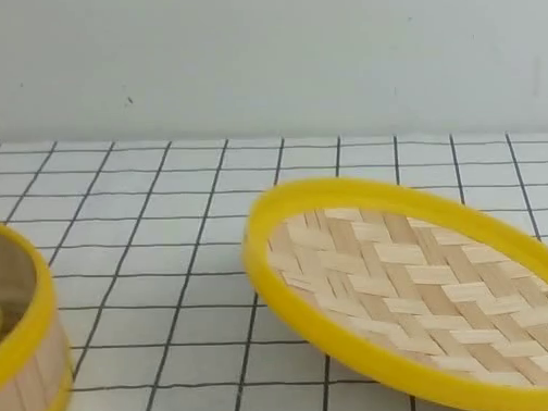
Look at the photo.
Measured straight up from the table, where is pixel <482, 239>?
Around 0.8 inches

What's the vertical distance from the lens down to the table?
Around 13.8 inches

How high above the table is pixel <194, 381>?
Around 0.0 inches

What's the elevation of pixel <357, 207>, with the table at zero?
Around 1.8 inches

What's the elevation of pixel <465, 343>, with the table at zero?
Around 0.6 inches

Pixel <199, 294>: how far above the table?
Around 0.0 inches

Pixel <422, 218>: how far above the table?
Around 1.3 inches

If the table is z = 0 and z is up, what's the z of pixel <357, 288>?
Around 1.4 inches

